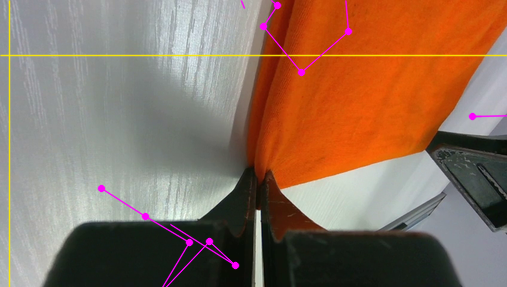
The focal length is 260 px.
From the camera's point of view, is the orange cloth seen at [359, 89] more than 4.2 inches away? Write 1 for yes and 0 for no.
1
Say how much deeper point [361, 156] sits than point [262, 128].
3.1 inches
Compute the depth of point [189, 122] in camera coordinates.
4.3 inches
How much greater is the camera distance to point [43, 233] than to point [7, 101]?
1.1 inches
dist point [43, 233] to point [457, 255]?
34.2 inches
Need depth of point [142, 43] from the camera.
3.2 inches
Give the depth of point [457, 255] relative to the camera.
26.2 inches
